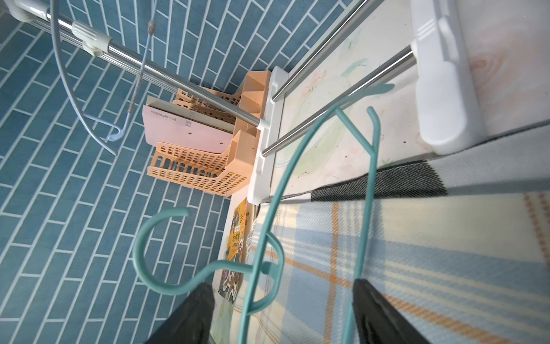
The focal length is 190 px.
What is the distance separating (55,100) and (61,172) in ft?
0.663

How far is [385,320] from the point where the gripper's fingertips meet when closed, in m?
0.047

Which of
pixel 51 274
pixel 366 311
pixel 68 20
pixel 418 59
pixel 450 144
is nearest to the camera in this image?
pixel 366 311

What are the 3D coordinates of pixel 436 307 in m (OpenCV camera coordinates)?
(0.119, 0.090, 0.144)

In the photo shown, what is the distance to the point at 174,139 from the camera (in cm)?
57.3

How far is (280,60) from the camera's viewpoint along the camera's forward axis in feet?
1.950

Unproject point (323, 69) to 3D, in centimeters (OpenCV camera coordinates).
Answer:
(10.0, -22.0, 41.8)

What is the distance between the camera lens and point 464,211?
0.145 m

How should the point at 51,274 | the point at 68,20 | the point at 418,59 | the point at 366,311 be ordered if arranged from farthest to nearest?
the point at 51,274 > the point at 68,20 > the point at 418,59 > the point at 366,311

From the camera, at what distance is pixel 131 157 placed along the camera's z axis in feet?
2.115

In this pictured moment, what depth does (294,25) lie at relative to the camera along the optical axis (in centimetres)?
49.9

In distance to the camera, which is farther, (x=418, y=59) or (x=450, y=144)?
(x=418, y=59)

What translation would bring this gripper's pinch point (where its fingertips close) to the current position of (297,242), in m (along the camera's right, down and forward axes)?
(0.029, 0.037, 0.187)

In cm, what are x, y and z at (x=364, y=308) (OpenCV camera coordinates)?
(3.8, 5.3, 8.4)

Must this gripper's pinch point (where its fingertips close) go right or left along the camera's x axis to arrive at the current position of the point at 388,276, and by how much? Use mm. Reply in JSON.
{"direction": "right", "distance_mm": 100}

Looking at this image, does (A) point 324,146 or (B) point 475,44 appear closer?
(B) point 475,44

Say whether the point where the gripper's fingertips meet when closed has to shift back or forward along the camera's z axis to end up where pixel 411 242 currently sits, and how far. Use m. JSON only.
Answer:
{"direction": "forward", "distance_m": 0.072}

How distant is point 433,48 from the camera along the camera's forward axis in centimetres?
17.6

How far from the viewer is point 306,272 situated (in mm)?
255

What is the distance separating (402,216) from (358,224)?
44mm

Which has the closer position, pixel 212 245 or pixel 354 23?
pixel 354 23

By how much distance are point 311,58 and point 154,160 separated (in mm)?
571

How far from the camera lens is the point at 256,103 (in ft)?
2.007

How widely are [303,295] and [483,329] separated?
0.543 feet

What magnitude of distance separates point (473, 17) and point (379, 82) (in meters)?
0.096

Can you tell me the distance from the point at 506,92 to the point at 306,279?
259 mm

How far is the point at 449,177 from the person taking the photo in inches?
6.51
